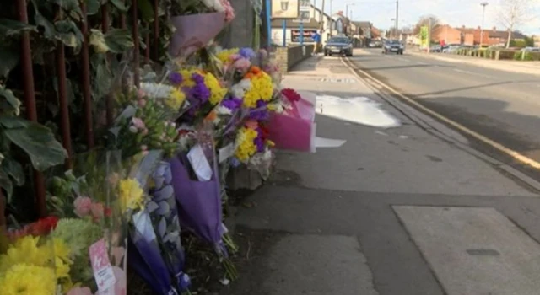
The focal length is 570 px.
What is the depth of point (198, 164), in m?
3.295
